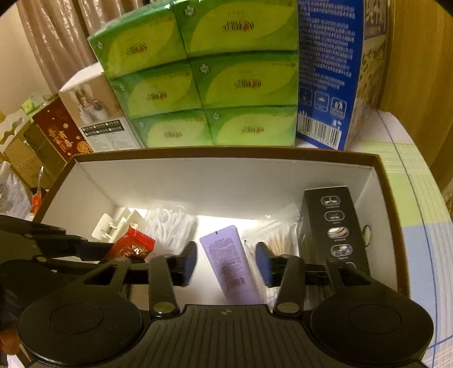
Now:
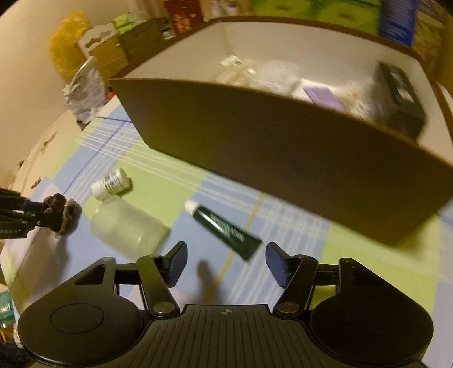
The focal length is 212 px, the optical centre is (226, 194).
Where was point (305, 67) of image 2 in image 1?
[198, 206]
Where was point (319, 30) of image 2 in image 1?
[199, 163]
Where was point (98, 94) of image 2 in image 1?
[22, 200]
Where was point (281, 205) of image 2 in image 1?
out of view
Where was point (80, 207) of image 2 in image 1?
out of view
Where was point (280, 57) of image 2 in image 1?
[162, 198]
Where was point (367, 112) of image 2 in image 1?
hidden
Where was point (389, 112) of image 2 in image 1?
hidden
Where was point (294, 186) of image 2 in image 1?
out of view
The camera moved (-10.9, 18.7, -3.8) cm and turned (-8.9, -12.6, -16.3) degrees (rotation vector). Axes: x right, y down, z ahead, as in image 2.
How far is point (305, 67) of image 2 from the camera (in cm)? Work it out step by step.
Same point in image 1: (198, 206)
Lens distortion: too large to triangulate
Depth by eye: about 29.1 cm
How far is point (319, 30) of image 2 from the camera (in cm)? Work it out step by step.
Same point in image 1: (199, 163)
Lens distortion: too large to triangulate
Depth by eye: about 22.1 cm
